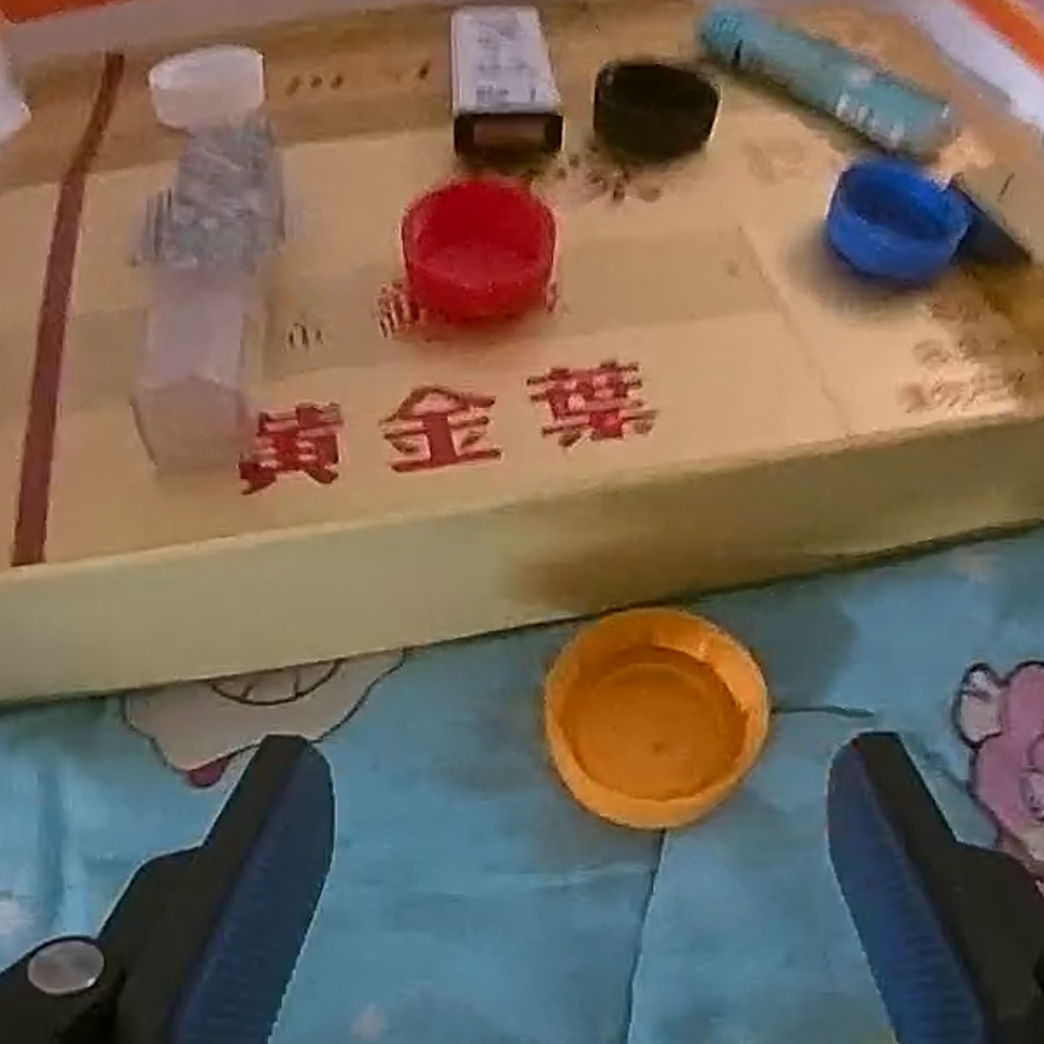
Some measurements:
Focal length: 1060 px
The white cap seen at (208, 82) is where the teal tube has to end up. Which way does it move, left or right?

left

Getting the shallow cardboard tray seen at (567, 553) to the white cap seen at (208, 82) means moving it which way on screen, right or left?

left

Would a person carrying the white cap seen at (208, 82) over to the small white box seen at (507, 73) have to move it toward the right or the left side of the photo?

right

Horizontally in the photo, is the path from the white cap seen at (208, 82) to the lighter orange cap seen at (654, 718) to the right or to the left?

right

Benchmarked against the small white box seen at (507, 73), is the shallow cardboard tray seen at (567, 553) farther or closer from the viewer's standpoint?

closer

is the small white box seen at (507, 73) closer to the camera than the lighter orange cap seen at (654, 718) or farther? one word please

farther

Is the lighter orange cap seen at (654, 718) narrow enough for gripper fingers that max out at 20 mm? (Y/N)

N

